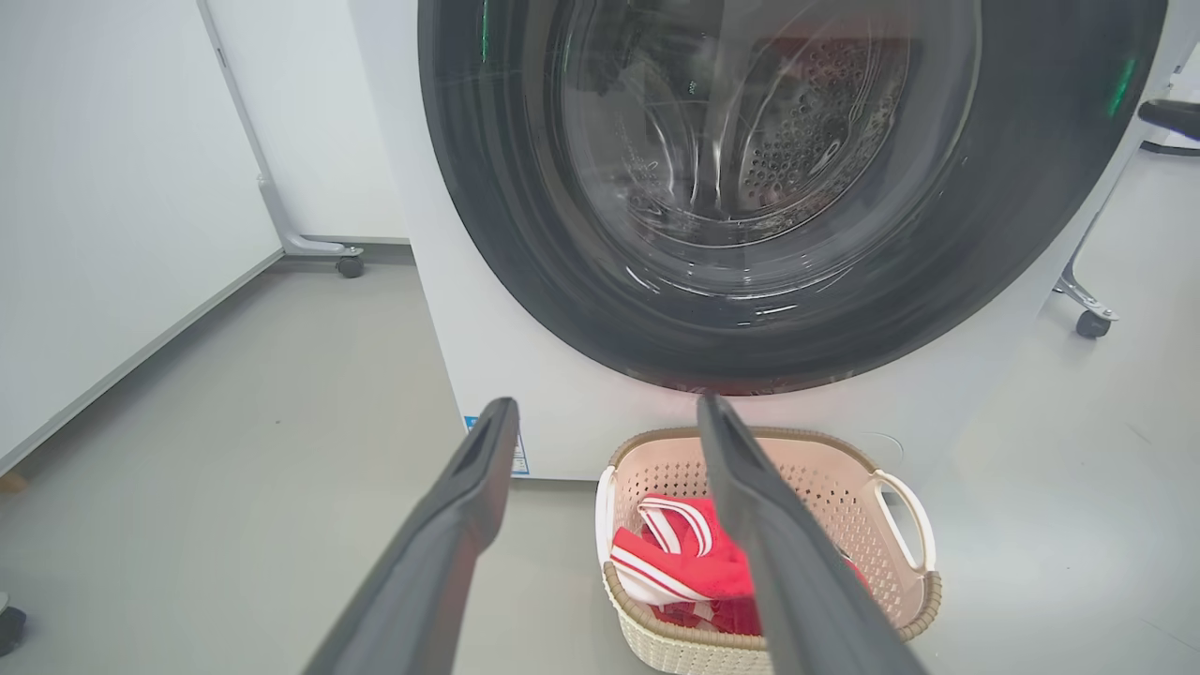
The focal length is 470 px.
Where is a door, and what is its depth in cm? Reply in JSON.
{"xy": [526, 235], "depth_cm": 37.7}
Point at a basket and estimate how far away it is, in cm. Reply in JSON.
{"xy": [843, 497], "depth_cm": 47.1}
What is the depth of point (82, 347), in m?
0.580
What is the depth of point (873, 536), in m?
0.428
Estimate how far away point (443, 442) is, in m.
0.648
